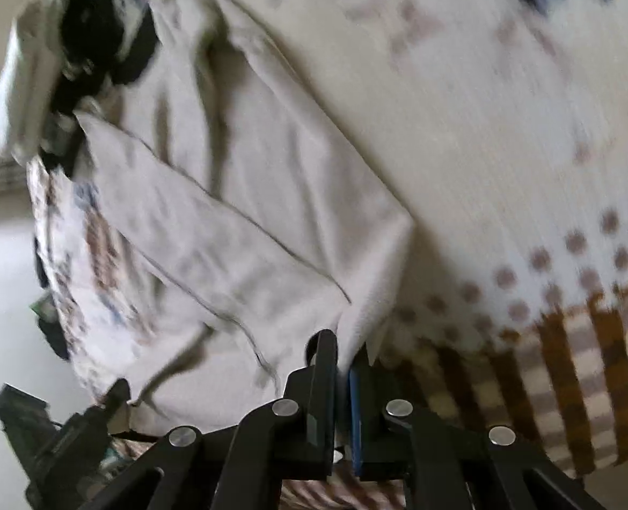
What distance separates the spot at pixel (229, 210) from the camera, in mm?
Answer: 242
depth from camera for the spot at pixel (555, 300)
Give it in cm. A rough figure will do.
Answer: 15
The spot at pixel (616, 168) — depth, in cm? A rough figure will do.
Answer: 11
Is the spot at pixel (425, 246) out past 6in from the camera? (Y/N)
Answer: Y.
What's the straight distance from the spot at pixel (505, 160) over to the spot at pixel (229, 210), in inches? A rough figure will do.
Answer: 7
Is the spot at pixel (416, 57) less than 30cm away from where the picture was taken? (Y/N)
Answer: Y.
